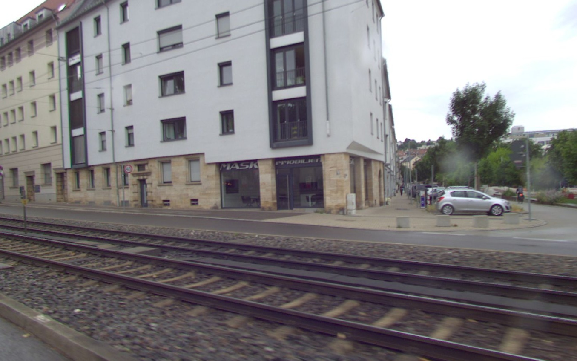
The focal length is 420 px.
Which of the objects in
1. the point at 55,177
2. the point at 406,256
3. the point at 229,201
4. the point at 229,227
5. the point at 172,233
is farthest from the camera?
the point at 55,177

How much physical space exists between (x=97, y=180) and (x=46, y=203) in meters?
9.37

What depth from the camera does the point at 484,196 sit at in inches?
940

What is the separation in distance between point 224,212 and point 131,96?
1239cm

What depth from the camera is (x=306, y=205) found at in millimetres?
30401

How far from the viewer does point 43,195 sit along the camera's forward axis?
40.8m

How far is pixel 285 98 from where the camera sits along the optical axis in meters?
25.3

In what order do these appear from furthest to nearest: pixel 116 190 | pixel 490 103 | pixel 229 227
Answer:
pixel 116 190
pixel 490 103
pixel 229 227

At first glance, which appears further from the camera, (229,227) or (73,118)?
(73,118)

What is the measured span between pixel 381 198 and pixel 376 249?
27.7m

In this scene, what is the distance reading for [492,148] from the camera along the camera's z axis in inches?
1063

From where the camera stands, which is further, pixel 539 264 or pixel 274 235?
pixel 274 235

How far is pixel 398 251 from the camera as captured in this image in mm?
10219

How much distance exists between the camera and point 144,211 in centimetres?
2807

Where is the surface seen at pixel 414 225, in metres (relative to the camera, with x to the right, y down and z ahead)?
(5.32, 1.86, 18.17)

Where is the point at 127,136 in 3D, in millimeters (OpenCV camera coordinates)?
(-12380, -3259, 32334)

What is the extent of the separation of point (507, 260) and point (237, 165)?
20.5 meters

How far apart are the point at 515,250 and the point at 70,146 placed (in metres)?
36.8

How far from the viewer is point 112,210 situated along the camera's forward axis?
30.2 meters

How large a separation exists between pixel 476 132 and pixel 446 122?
2.07 metres

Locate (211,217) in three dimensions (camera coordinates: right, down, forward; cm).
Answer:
(-423, 196, 2320)

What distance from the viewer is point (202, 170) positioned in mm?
28354

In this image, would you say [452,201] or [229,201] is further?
[229,201]
